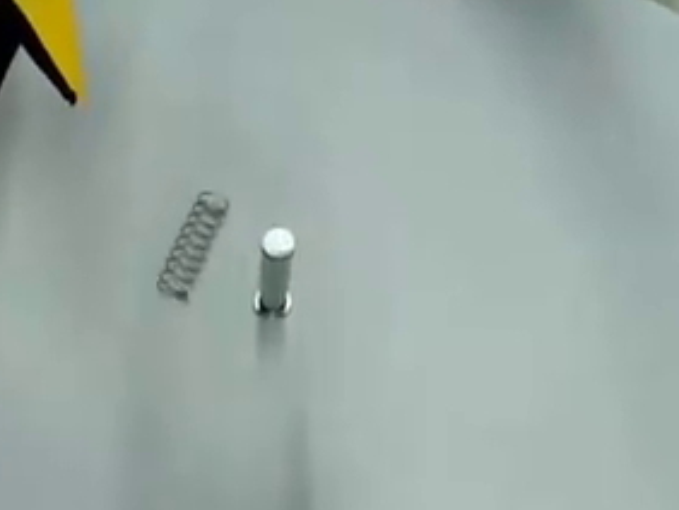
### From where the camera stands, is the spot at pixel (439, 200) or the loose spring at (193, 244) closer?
loose spring at (193, 244)

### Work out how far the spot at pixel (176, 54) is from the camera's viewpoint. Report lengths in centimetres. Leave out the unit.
29.6

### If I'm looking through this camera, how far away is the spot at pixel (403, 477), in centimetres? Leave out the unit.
20.0

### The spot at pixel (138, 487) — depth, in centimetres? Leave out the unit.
18.0

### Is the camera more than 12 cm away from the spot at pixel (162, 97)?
Yes.

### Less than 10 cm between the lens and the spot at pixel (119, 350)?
No.

